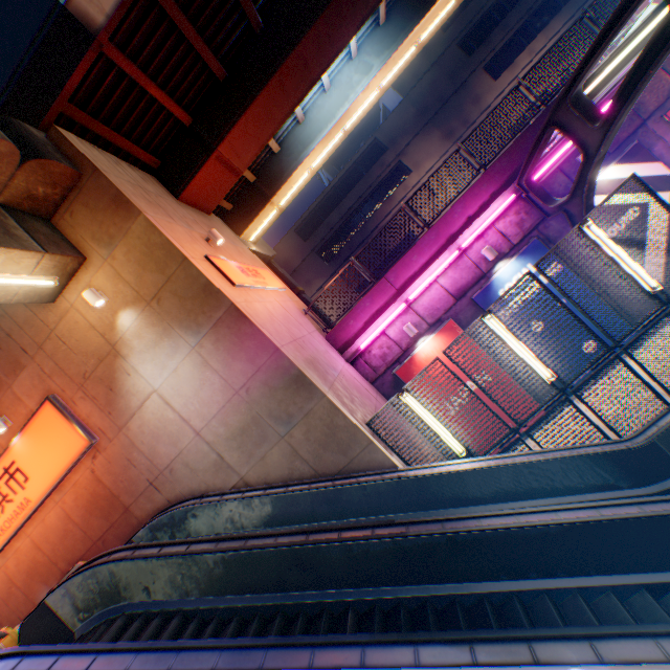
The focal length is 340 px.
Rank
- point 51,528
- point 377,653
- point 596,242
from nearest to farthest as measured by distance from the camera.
1. point 377,653
2. point 596,242
3. point 51,528

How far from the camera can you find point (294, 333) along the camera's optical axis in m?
9.54

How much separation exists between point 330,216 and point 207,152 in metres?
21.6

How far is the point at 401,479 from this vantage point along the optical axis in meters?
7.09

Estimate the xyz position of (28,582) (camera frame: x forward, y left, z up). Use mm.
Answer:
(9539, 8719, -7050)

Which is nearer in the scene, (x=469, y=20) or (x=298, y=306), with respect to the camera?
(x=298, y=306)

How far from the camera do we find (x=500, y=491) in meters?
6.81

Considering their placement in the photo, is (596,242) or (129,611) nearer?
(129,611)

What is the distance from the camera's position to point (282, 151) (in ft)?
52.4

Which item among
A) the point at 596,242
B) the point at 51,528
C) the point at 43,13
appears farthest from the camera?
the point at 51,528

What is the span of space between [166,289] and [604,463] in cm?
996

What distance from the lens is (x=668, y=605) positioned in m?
4.55

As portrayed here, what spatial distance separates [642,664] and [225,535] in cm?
564

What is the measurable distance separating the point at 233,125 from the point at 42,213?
19.9 ft

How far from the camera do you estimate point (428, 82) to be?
29219 millimetres

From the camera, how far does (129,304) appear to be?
813 centimetres

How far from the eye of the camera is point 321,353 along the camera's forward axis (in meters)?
10.1

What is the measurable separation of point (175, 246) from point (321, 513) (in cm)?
694

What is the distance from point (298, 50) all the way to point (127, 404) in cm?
1150

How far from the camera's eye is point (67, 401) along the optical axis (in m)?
8.69

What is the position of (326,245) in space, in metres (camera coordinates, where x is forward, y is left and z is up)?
(33.06, 0.88, 8.83)

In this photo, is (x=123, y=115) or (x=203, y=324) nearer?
(x=203, y=324)

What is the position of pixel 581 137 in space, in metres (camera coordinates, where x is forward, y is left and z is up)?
(6.70, -4.93, 3.95)
